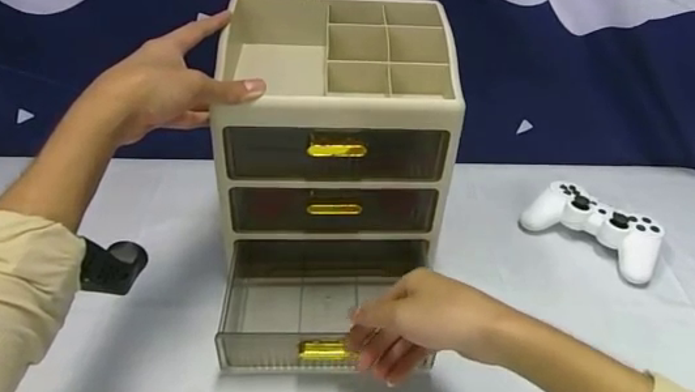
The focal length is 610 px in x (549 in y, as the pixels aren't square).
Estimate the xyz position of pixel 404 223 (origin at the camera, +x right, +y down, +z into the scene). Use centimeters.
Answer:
(5.5, 2.8, 59.7)

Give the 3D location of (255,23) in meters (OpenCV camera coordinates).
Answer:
(-0.092, -0.187, 0.589)

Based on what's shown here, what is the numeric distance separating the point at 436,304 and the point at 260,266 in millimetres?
254

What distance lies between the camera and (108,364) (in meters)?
0.578

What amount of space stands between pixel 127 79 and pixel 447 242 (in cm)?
42.9

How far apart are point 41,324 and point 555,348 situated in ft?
0.961

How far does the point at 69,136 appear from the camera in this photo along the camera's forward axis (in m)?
0.357

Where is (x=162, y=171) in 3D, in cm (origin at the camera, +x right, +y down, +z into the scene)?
(-22.6, -3.5, 77.0)

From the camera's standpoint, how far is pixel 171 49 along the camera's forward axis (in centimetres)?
45.3

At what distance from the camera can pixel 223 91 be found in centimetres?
46.1

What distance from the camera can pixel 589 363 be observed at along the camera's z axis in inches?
15.27

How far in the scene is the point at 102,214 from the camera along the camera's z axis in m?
0.722

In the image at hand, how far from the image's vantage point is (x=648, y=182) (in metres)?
0.845

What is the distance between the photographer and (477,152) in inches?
32.09

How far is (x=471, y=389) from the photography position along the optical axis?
57.8cm

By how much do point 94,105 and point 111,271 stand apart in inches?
4.35

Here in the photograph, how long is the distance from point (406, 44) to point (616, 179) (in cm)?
46.3
